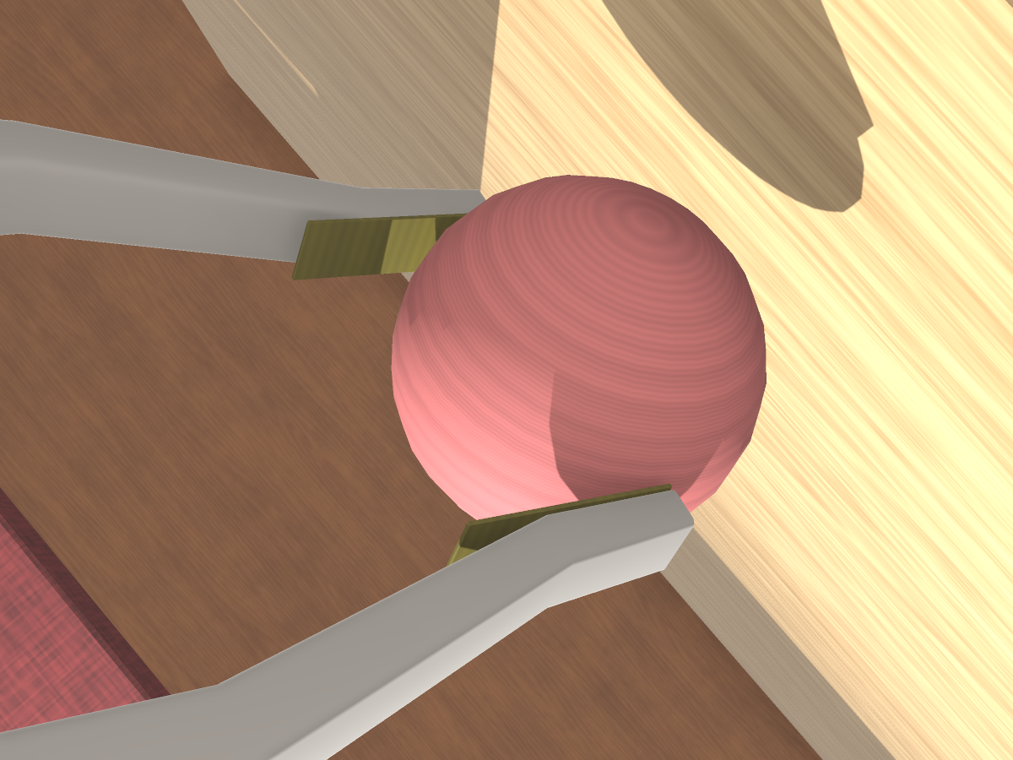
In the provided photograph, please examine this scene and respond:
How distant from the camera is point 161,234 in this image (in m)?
0.228

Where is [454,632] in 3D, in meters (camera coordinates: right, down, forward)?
(-0.007, 0.034, 0.175)

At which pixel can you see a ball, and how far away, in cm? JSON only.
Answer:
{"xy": [577, 350], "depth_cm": 20.1}

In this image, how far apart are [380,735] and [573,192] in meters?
1.234

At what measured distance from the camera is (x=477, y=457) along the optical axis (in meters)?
0.211

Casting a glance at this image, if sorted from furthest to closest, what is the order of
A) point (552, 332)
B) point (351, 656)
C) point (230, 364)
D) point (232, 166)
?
1. point (230, 364)
2. point (232, 166)
3. point (552, 332)
4. point (351, 656)

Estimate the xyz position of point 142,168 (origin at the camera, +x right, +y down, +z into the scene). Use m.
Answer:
(-0.062, -0.036, 0.221)

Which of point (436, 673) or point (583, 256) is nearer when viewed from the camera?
point (436, 673)

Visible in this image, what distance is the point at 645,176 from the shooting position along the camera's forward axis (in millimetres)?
334

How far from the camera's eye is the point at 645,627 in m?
1.385

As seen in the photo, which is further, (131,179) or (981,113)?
(131,179)

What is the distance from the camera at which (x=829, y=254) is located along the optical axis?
0.263 metres

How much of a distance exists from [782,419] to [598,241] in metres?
0.209

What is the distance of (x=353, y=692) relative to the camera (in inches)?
6.41

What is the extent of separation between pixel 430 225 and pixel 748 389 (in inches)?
2.63

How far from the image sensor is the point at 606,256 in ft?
0.675

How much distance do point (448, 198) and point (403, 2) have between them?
203mm

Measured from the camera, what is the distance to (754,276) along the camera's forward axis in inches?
12.49
